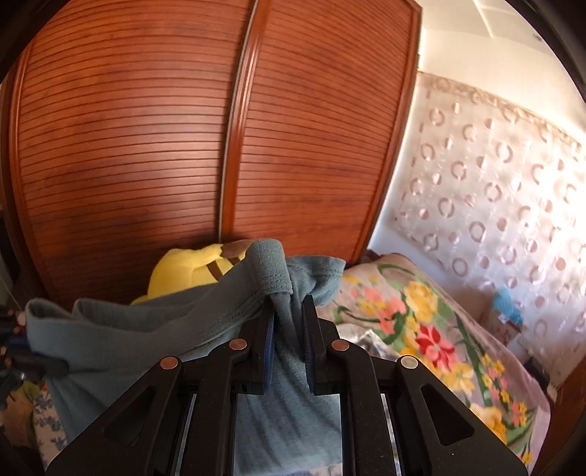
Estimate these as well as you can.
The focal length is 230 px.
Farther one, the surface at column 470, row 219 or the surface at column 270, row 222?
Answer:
That's the surface at column 470, row 219.
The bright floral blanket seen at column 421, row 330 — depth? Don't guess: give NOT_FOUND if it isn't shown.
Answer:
That's 75.6 cm.
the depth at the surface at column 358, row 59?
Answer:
56.3 cm or so.
